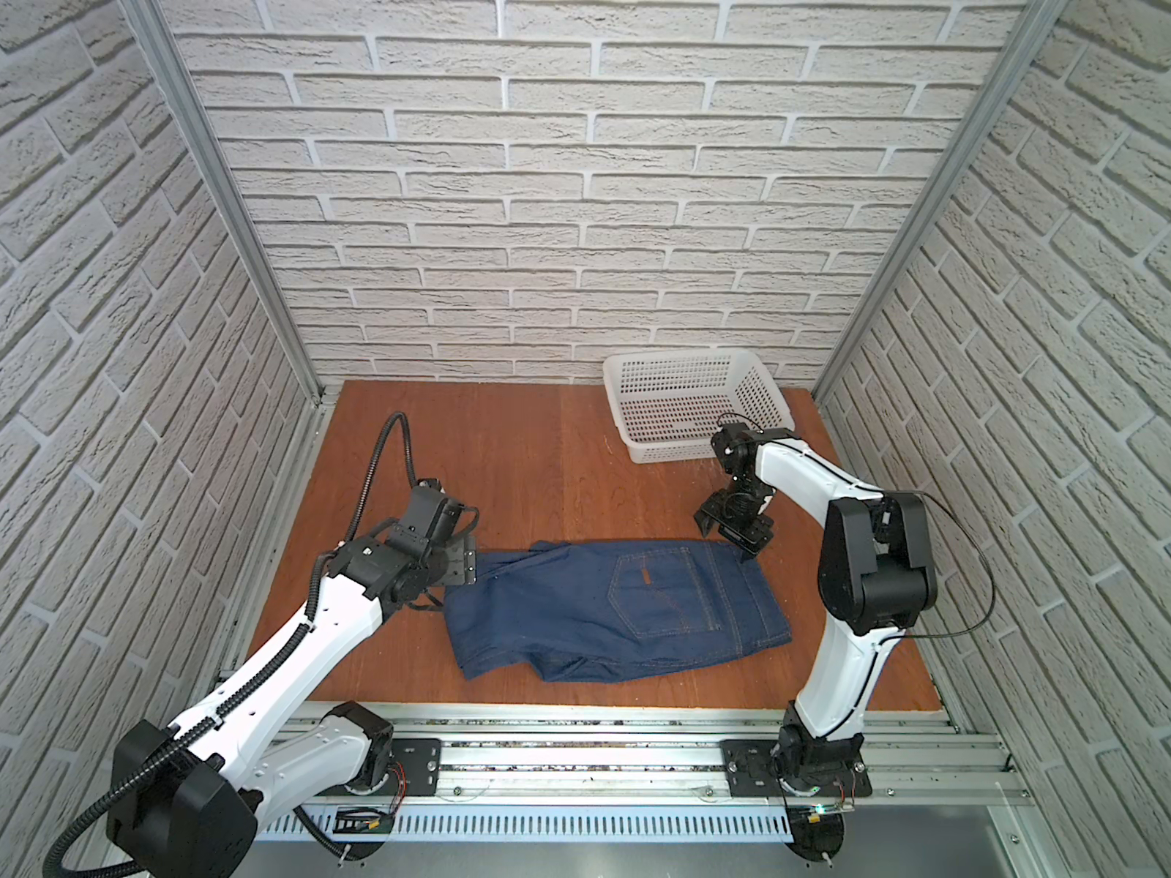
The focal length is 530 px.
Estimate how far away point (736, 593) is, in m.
0.895
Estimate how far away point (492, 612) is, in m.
0.820
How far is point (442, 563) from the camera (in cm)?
68.2
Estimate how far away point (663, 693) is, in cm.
83.5
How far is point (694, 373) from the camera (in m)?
1.224
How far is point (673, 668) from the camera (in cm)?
83.3
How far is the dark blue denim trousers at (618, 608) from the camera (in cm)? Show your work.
Real size ≈ 21.5 cm
Opposite edges: (617, 541), (620, 676)
Size in the image = √((620 - 617)² + (676 - 541)²) = 135 px
Distance = focal length · real size / size in the image = 530 · 21.5 / 135 = 84.4 cm
